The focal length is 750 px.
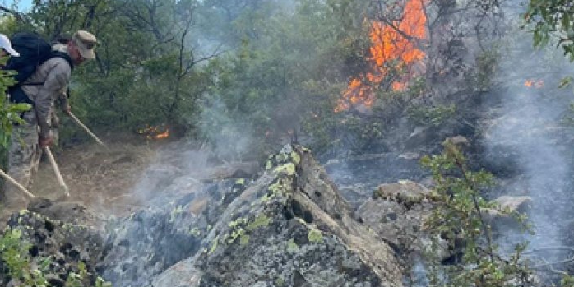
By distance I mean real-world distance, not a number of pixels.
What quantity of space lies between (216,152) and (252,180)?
507 cm

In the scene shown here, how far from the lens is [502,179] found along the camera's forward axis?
7.52 metres

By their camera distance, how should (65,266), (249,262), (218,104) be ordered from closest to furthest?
(249,262) < (65,266) < (218,104)

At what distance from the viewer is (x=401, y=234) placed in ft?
17.9

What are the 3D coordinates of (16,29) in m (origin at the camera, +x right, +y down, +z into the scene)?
(-4.06, -1.71, 11.57)

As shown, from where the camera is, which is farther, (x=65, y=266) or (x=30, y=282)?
(x=65, y=266)

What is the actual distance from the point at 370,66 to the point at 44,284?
6.76m

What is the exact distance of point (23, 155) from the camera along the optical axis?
9146mm

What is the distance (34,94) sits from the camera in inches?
327

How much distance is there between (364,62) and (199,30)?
19.5ft

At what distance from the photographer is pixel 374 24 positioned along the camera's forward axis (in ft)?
35.8

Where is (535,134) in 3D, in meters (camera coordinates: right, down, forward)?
(2.85, -0.10, 8.57)

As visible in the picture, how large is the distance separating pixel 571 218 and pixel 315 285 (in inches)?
115

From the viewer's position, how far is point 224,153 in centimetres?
1033

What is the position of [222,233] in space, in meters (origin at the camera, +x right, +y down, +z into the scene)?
(-0.39, 0.55, 4.54)

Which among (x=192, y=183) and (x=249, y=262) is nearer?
(x=249, y=262)

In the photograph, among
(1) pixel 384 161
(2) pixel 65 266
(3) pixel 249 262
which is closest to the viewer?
(3) pixel 249 262

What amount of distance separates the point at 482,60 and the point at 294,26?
2703 millimetres

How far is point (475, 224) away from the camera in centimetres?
412

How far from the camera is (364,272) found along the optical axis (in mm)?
4318

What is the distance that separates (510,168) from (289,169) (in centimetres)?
374

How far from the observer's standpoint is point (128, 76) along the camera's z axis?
1151cm
